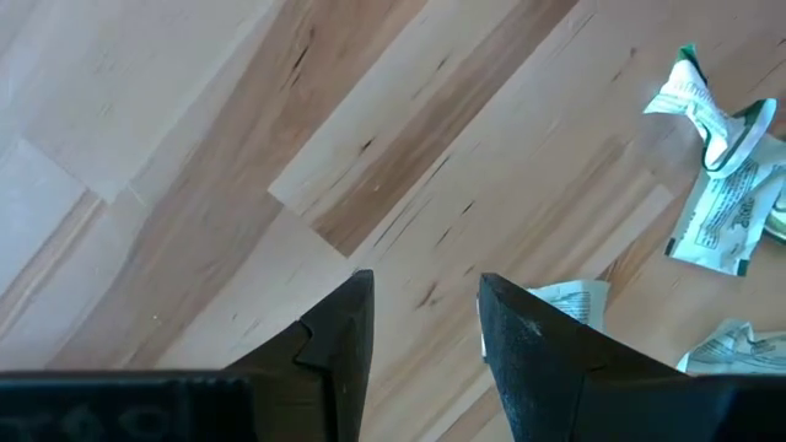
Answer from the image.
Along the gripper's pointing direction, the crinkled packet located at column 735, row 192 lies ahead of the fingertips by 6.4 centimeters.
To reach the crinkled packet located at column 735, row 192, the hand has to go right.
